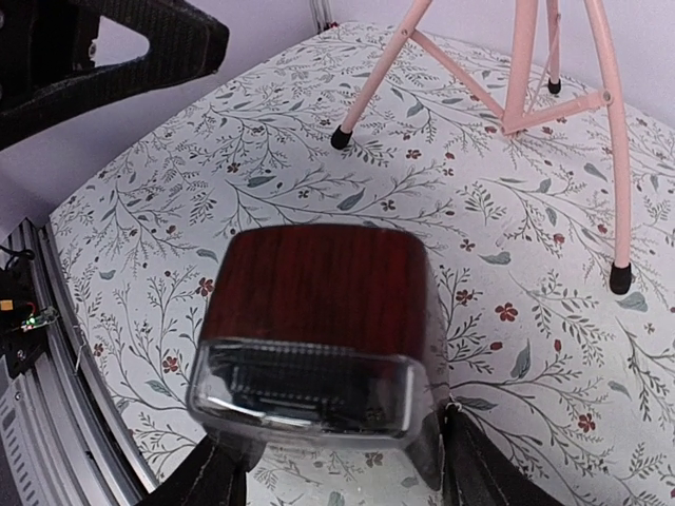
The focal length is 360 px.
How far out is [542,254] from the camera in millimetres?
272

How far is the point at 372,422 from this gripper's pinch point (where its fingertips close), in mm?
50

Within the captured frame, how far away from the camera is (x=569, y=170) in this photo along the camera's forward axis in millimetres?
324

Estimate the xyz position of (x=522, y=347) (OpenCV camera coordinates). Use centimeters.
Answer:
(13.3, 7.0, 23.1)

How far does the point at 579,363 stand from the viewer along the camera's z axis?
21.3 centimetres

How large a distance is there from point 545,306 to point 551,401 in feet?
0.246

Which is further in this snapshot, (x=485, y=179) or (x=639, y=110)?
(x=639, y=110)

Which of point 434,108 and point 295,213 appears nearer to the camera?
point 295,213

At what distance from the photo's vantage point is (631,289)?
23.5 cm

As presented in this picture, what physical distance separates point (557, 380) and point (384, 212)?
0.206 m

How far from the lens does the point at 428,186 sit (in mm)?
338

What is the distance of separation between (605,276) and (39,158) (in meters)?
0.764

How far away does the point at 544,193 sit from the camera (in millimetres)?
311

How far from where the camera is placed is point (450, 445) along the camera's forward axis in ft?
0.293

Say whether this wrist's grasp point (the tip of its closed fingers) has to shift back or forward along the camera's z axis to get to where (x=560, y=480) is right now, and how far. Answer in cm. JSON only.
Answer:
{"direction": "forward", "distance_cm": 7.6}

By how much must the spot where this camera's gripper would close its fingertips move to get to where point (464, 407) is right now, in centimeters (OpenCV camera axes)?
(8.2, 5.2, 12.1)

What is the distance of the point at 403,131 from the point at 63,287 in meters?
0.445

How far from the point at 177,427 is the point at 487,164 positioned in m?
0.373

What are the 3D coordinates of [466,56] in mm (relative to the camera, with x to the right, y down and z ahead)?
(208, -317, 503)

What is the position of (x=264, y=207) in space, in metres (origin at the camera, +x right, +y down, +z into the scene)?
(-0.076, -0.044, 0.357)

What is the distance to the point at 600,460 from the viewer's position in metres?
0.169

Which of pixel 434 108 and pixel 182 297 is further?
pixel 434 108

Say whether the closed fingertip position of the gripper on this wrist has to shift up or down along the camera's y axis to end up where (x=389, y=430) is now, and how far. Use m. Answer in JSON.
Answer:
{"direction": "up", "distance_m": 0.024}

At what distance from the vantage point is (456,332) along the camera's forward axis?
0.248 m

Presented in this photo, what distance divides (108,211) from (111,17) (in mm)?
426

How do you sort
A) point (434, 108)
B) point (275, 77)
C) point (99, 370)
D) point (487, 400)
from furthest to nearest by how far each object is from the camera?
point (275, 77) → point (434, 108) → point (99, 370) → point (487, 400)

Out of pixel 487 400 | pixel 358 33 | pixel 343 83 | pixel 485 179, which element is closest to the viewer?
pixel 487 400
